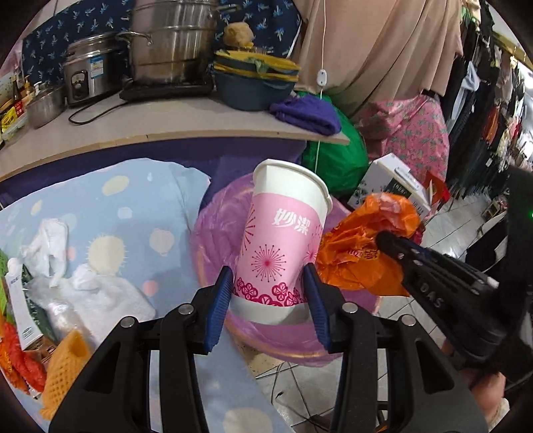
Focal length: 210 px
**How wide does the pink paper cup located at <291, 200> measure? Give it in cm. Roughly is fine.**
5 centimetres

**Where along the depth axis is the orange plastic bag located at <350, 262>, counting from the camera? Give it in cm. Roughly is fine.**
17 centimetres

